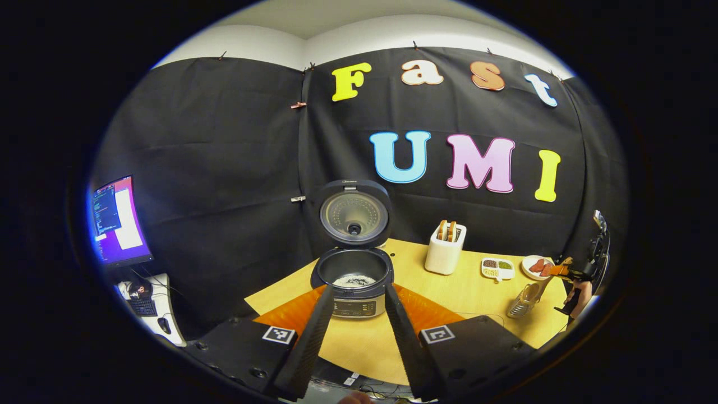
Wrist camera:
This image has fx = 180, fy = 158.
**Can you estimate how far the surface at (261, 126) is from the black rice cooker at (353, 275)?**
104.3 centimetres.

**Which has the larger depth value, the surface at (220, 265) or the black rice cooker at (353, 275)?**
The surface at (220, 265).

**How far off is the surface at (385, 274) from whoever took this picture?**
44.8 centimetres.

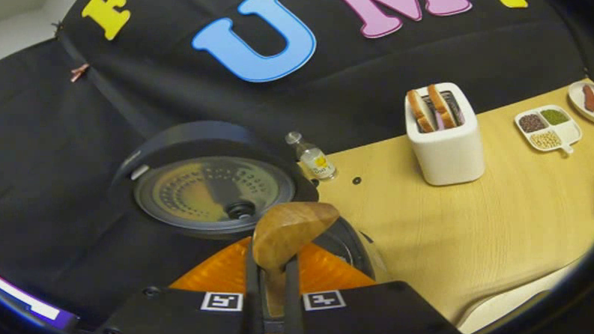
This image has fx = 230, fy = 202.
**Can you estimate how far the wooden spoon at (288, 233) is from the white toaster at (446, 136)?**
34.2 centimetres.

**Which has the larger depth value, the white toaster at (446, 136) or the small bottle at (312, 159)?**
The small bottle.

**How far off is the surface at (377, 98) from whoever took this picture?**
60.3 centimetres.

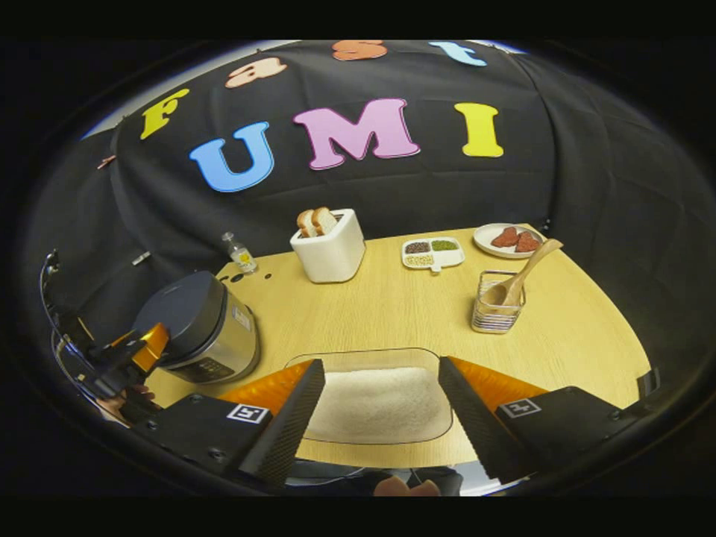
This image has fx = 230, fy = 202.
**Can you estimate how far the wooden table at (382, 314) is from the wooden spoon at (520, 274)?**
28.6 centimetres.

**Which has the larger depth value, the cooker at (203, 329) or the white toaster at (328, 245)?**
The white toaster.

**How far off is the surface at (459, 374) from whoever took this picture?**
10.8 centimetres.

